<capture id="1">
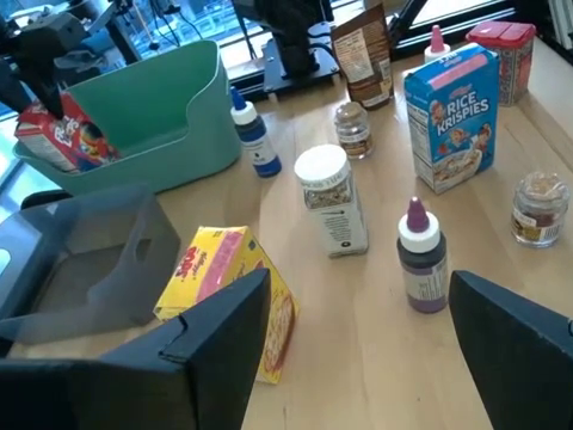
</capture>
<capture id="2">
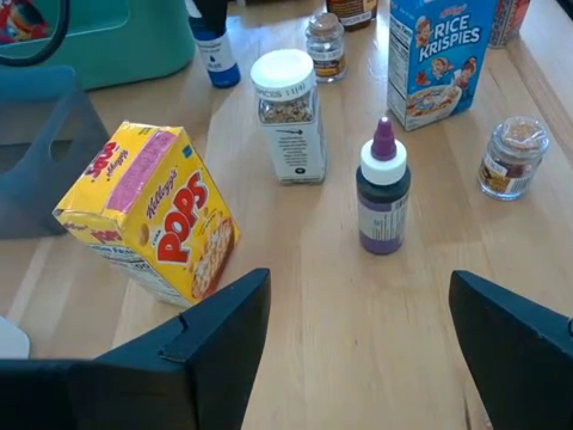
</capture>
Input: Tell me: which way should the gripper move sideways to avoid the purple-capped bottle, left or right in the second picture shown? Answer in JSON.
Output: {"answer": "left"}
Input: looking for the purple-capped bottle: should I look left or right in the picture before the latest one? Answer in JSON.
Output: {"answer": "right"}
